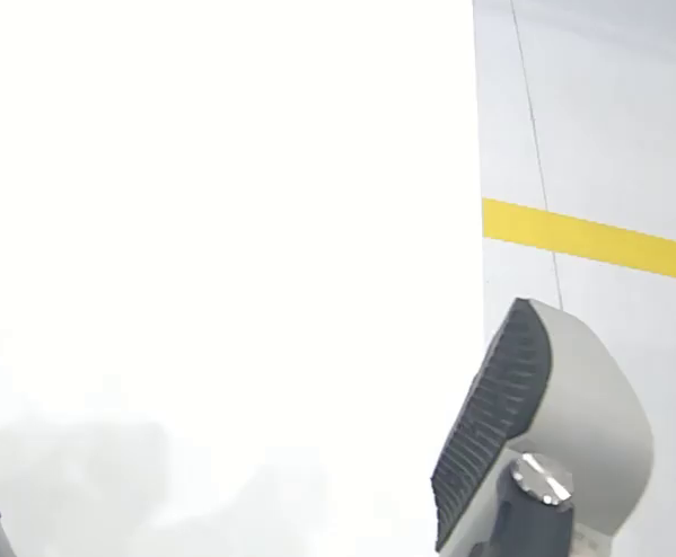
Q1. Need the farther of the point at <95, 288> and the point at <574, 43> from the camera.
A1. the point at <574, 43>

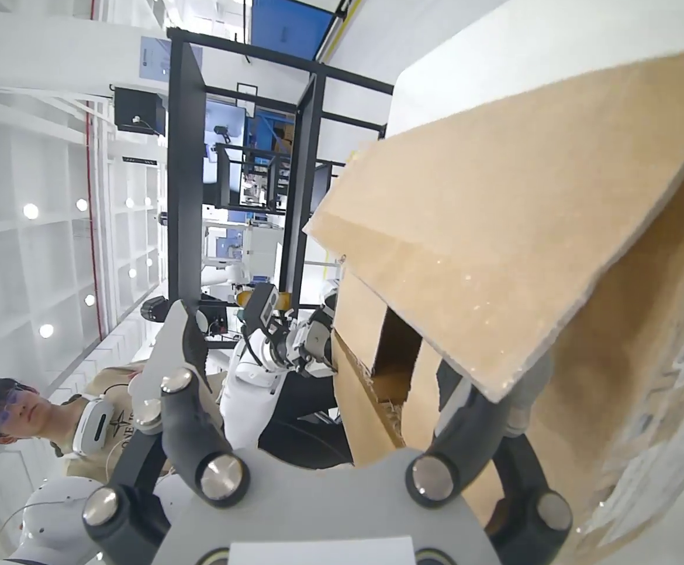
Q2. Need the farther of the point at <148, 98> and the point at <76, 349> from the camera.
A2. the point at <76, 349>

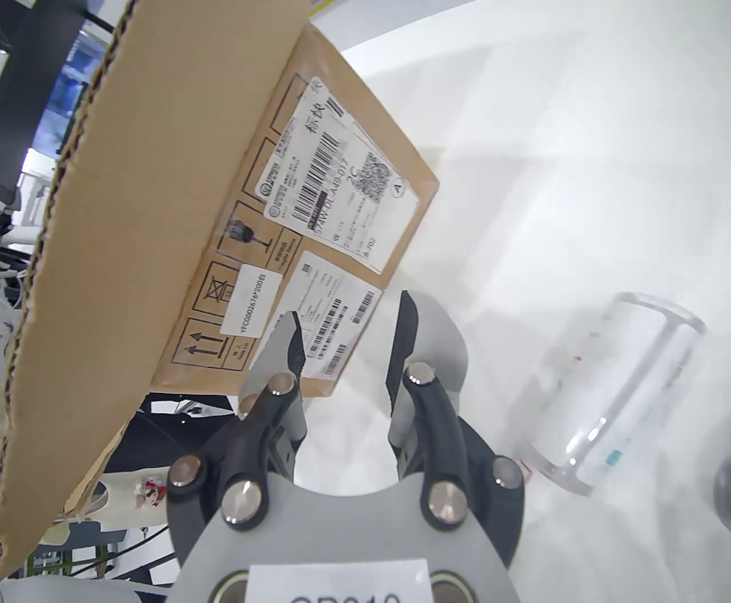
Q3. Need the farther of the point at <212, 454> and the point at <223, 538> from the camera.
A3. the point at <212, 454>

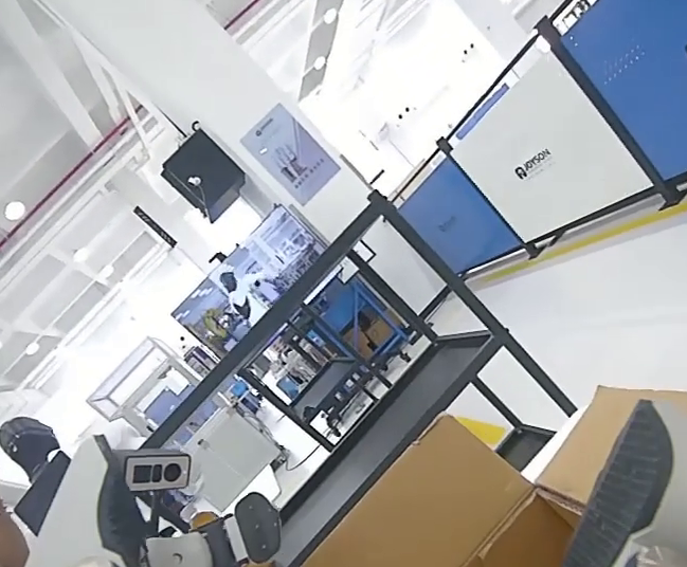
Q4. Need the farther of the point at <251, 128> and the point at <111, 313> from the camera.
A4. the point at <111, 313>

